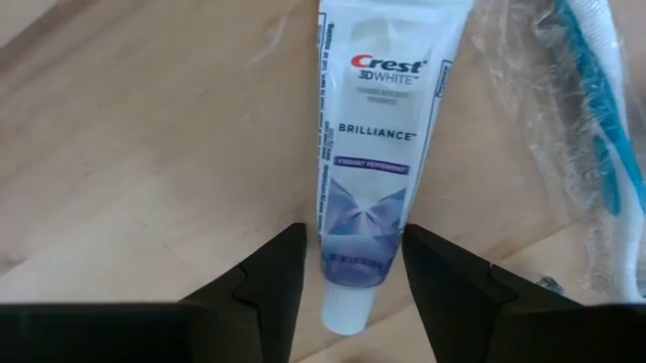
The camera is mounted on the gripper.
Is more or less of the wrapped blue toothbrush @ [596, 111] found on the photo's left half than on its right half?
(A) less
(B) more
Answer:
A
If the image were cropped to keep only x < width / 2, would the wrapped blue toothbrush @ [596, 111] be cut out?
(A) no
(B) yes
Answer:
B
